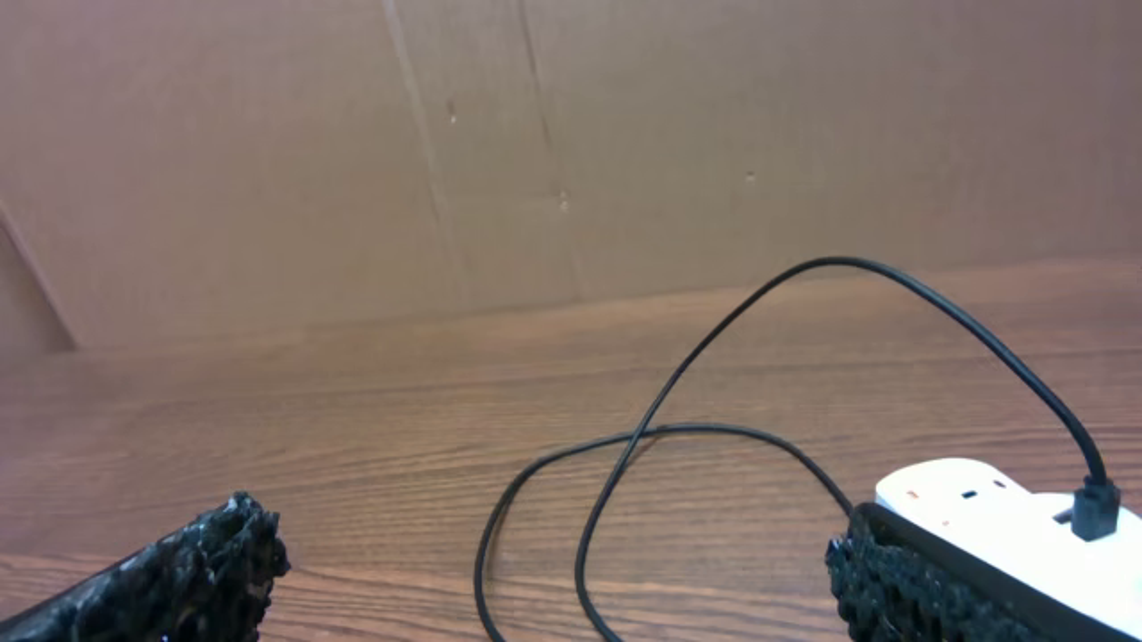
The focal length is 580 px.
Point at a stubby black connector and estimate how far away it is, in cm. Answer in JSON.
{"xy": [1100, 496], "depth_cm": 22.1}
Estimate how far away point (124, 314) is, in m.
0.849
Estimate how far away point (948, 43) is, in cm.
48.6
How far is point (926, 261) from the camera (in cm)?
56.0
